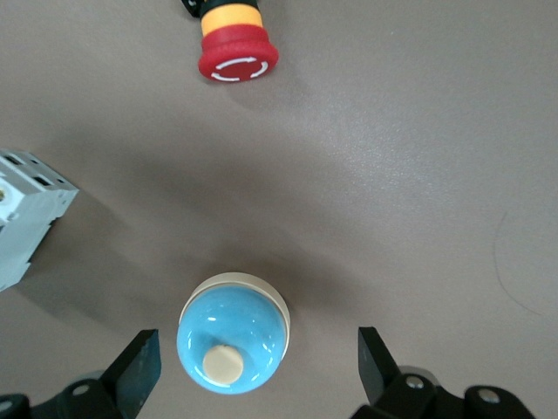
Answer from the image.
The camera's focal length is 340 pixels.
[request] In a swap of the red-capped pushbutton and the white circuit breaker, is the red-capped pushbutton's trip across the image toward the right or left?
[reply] left
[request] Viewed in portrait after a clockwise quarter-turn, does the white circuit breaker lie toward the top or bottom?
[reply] top
